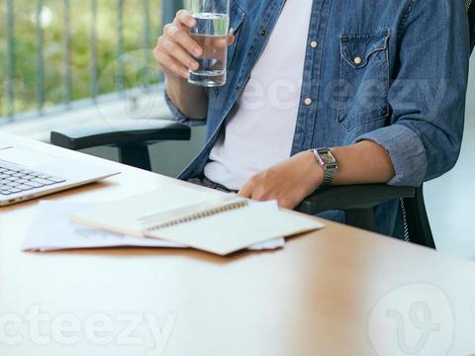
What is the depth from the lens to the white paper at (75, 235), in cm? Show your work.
Opposite edges: (24, 240), (284, 240)
Actual size across the view ≈ 34.6 cm
Apparent size = 284 - 24 = 260 px
Focal length ≈ 2590 px
Distance from the camera = focal length · actual size / apparent size = 2590 · 34.6 / 260 = 344.7 cm
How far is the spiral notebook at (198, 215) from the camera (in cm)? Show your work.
Opposite edges: (74, 212), (322, 226)
Actual size across the view ≈ 33.6 cm
Apparent size = √((322 - 74)² + (226 - 212)²) = 248 px
Distance from the camera = focal length · actual size / apparent size = 2590 · 33.6 / 248 = 350.9 cm
